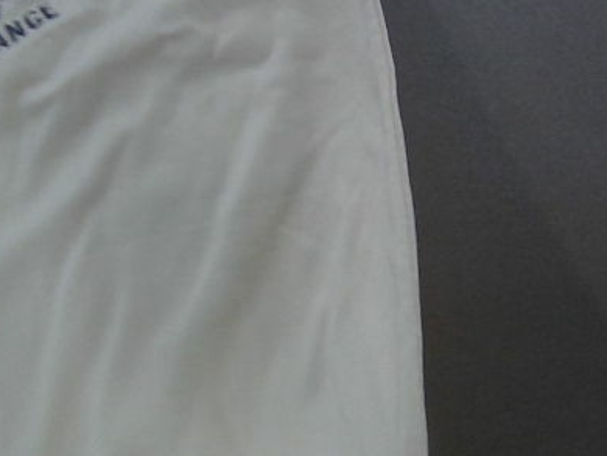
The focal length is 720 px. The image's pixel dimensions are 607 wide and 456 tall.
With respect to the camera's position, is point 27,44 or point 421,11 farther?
point 27,44

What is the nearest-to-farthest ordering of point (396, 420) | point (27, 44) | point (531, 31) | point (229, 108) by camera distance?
point (396, 420) < point (531, 31) < point (229, 108) < point (27, 44)

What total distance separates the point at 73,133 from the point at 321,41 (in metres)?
0.097

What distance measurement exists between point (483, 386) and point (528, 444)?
20 mm

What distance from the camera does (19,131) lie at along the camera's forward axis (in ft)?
0.907

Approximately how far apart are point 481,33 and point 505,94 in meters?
0.024

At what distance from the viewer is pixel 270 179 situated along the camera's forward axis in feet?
0.807

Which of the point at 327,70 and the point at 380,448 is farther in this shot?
the point at 327,70

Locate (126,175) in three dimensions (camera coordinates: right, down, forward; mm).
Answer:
(-63, -19, 261)

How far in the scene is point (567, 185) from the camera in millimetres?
222

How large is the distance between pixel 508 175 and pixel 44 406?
0.565 feet

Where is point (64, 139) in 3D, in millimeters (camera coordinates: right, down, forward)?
(-88, -33, 271)

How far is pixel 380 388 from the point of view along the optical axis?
0.720 ft

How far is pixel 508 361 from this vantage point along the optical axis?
21.6 centimetres

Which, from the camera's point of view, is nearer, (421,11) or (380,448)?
(380,448)

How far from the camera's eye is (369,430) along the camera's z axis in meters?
0.218

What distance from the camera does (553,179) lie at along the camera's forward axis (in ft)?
0.733

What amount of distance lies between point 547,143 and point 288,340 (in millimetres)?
104

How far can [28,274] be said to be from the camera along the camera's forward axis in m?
0.264

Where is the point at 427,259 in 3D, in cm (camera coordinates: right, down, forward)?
(4.0, 1.0, 22.9)

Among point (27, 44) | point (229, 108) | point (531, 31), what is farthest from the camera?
point (27, 44)

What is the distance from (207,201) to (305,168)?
36 millimetres

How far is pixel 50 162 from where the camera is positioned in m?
0.270
